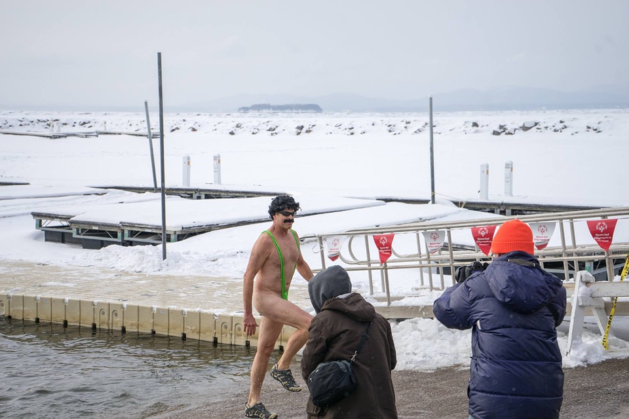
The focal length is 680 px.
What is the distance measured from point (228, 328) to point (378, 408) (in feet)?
18.9

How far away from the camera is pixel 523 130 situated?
4844 cm

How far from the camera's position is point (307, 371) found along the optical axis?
12.1 feet

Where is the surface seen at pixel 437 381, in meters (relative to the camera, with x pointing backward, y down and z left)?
(-6.64, 1.67, -1.19)

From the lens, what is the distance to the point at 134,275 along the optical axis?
12.6m

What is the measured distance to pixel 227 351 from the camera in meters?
8.89

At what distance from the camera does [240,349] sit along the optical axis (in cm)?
895

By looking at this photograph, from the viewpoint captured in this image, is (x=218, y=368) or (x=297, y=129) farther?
(x=297, y=129)

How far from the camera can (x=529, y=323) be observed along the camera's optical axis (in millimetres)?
3547

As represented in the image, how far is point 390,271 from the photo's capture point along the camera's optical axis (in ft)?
41.5

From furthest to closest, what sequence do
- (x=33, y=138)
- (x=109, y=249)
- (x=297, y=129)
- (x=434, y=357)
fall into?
(x=297, y=129) → (x=33, y=138) → (x=109, y=249) → (x=434, y=357)

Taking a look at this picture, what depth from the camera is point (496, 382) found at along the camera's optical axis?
3.57 m

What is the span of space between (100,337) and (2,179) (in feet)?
70.1

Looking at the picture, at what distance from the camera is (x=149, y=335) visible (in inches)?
383

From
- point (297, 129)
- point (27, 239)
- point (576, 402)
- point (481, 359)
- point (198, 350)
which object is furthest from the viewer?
point (297, 129)

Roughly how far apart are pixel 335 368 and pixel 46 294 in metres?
8.60

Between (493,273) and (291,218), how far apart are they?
2.70 meters

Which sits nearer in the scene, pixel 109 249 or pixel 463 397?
pixel 463 397

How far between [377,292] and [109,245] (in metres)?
6.62

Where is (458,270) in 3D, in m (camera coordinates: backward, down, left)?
(-4.02, 0.36, -0.84)

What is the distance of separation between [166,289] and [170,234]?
485cm

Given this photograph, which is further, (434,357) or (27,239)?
(27,239)

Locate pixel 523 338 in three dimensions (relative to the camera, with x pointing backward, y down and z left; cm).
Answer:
(-353, 66, -108)
